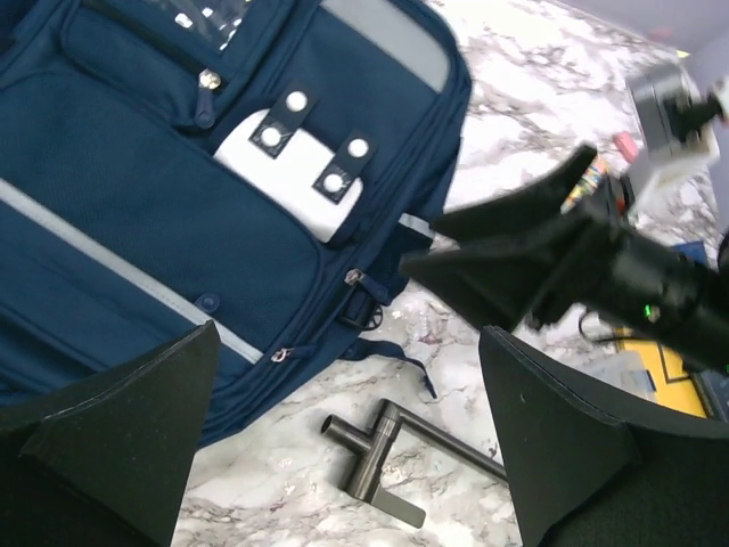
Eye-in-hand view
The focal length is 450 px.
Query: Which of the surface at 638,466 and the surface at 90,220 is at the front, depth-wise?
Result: surface at 638,466
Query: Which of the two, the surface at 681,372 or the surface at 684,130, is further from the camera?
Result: surface at 681,372
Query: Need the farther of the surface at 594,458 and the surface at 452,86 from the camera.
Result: surface at 452,86
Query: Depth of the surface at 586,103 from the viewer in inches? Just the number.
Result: 25.3
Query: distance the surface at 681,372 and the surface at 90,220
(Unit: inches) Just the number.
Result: 26.4
